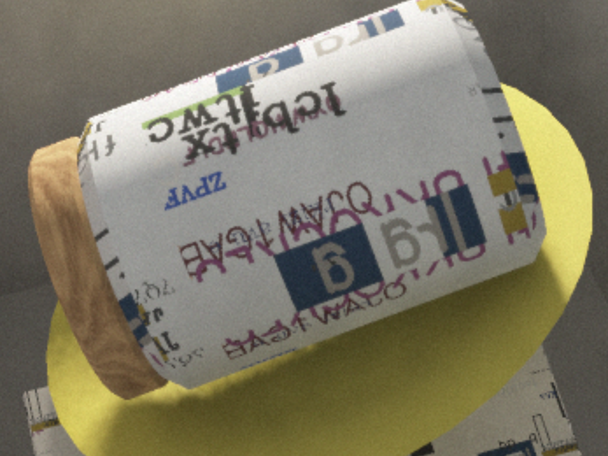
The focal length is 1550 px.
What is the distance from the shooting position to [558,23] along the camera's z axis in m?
0.608

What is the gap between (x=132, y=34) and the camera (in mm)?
573

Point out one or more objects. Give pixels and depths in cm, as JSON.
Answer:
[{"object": "jar", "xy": [286, 199], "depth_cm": 41.7}]

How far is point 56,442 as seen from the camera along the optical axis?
19.71 inches

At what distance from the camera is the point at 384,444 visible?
436 millimetres

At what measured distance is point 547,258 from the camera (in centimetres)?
46.4

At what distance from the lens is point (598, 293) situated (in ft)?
2.088

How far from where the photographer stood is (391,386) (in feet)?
1.512

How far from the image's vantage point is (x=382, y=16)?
0.441 m
